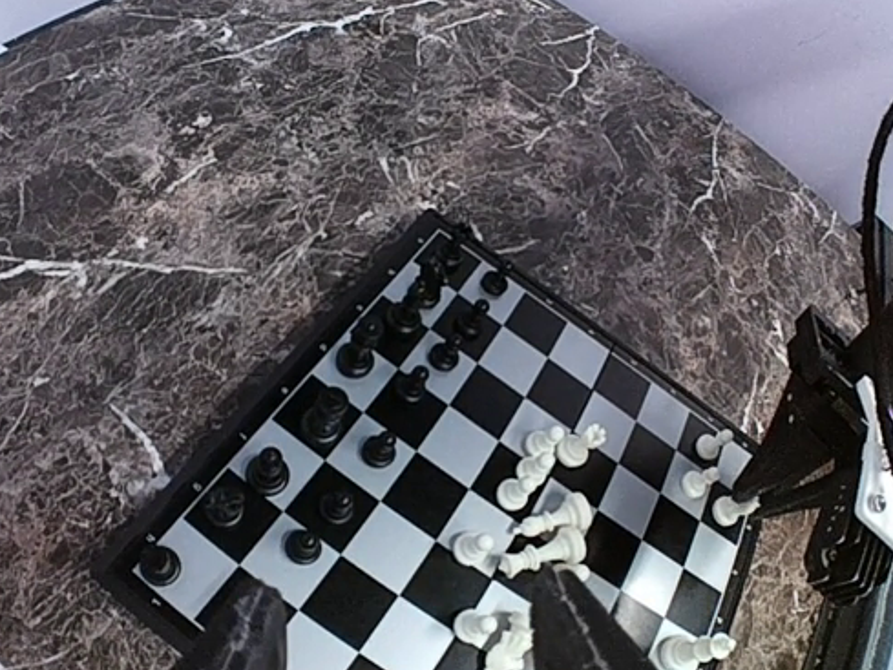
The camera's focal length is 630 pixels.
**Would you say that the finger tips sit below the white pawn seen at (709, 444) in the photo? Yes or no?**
yes

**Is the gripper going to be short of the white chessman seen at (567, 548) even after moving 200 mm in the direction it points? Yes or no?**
no

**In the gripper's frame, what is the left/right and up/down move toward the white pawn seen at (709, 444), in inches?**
right by 7.2 in, then down by 5.6 in

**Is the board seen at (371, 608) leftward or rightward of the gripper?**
left

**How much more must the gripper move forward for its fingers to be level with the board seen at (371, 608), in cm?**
10.2 cm

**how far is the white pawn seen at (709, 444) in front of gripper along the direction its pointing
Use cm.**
20.1 cm

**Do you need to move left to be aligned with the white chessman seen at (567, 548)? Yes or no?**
no

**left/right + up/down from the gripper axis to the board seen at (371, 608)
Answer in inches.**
left by 0.5 in, then down by 5.7 in

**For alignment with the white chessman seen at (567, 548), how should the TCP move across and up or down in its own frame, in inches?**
right by 3.0 in, then down by 5.4 in

